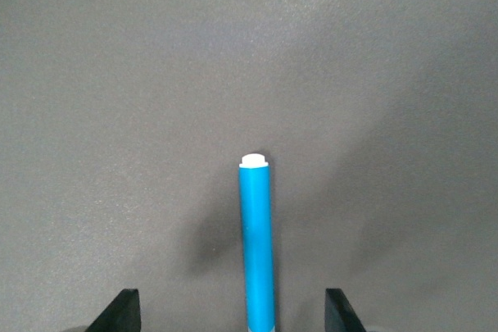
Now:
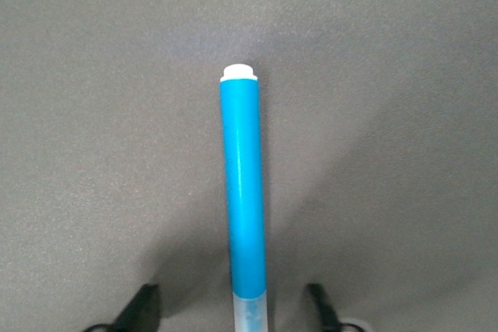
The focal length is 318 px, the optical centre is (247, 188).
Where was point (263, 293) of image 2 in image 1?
[272, 328]
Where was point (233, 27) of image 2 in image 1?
[248, 121]
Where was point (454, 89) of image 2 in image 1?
[425, 168]
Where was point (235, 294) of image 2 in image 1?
[250, 329]
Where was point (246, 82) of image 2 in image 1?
[260, 170]
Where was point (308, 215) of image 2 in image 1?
[309, 266]
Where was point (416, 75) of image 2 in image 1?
[394, 157]
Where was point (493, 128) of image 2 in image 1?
[457, 197]
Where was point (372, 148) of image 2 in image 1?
[360, 214]
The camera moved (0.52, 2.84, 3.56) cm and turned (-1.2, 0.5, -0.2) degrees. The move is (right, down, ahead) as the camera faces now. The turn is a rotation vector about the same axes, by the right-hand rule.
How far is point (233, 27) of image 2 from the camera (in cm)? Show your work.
In image 1: (248, 121)
Lens distortion: small
Without the rotation = (248, 121) rotated by (1.2, -0.5, 0.2) degrees = (245, 114)
Disparity in y = 114 - 27 = 87 px
Pixels from centre = 114 - 188 = -74 px
Depth = (focal length · move down - pixels from centre · move ahead) / disparity = (318 · 2.84 - (-74) · 3.56) / 87 = (903.12 - (-263.44)) / 87 = 1166.56 / 87 = 13.4 cm
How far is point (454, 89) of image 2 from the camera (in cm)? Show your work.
In image 1: (425, 168)
Lens distortion: small
Without the rotation = (425, 168) rotated by (1.2, -0.5, 0.2) degrees = (422, 162)
Disparity in y = 162 - 89 = 73 px
Pixels from centre = 162 - 188 = -26 px
Depth = (focal length · move down - pixels from centre · move ahead) / disparity = (318 · 2.84 - (-26) · 3.56) / 73 = (903.12 - (-92.56)) / 73 = 995.68 / 73 = 13.6 cm
